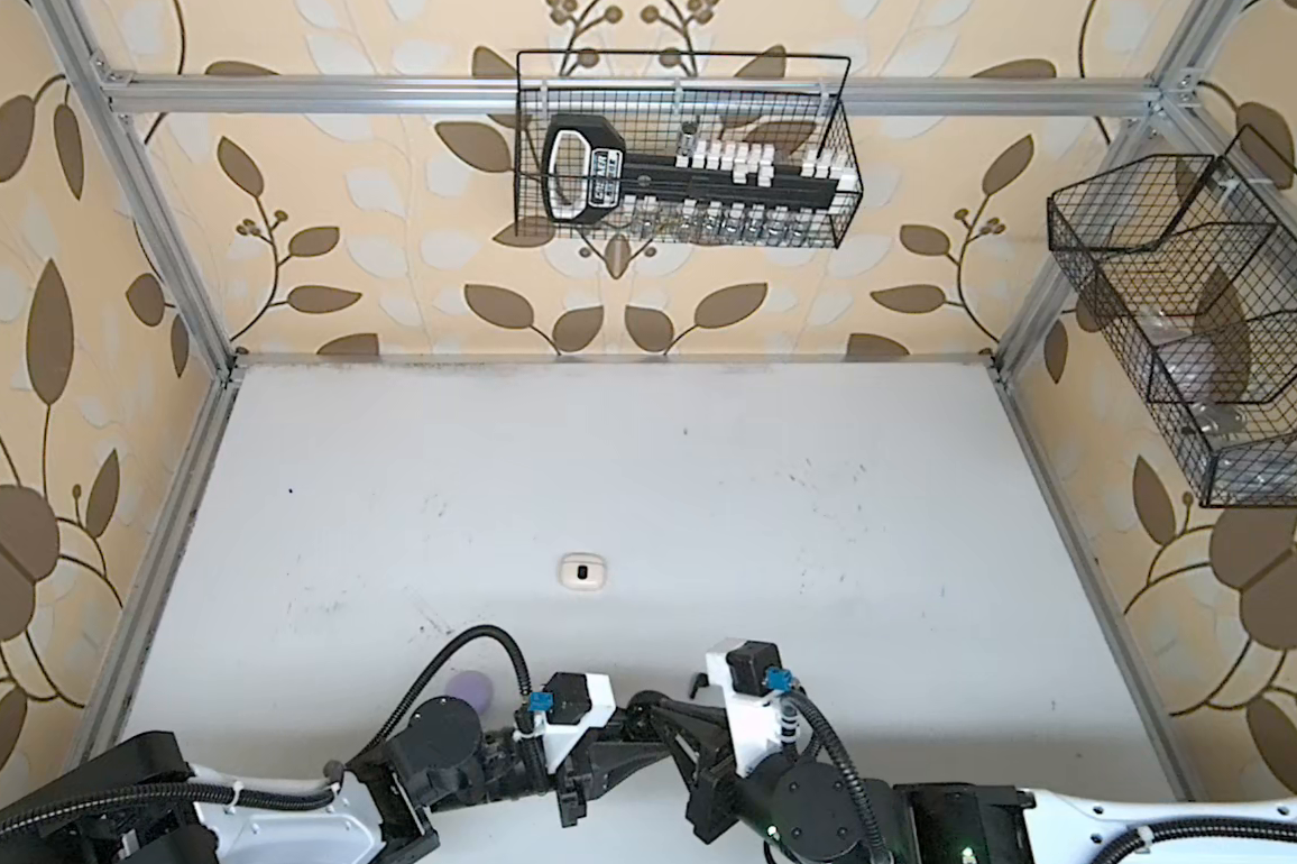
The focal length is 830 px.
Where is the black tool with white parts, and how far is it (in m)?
(588, 177), 0.857 m
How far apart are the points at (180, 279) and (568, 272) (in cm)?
53.4
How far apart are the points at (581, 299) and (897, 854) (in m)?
0.84
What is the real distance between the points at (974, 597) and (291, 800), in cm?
79.7
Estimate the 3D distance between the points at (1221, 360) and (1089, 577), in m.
0.34
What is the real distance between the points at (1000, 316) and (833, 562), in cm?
48.2
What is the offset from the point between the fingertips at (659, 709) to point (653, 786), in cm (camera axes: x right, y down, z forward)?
-0.3, 6.8, 1.1
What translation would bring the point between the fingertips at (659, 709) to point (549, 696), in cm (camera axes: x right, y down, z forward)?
-9.0, -3.2, -6.9
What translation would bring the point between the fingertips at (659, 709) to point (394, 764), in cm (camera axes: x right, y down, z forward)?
-20.3, 1.3, -8.5
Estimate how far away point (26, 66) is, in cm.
87.6
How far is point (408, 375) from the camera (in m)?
1.22
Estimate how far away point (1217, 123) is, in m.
0.87
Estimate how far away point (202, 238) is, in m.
1.11
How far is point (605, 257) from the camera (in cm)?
113.2
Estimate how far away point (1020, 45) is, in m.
0.90
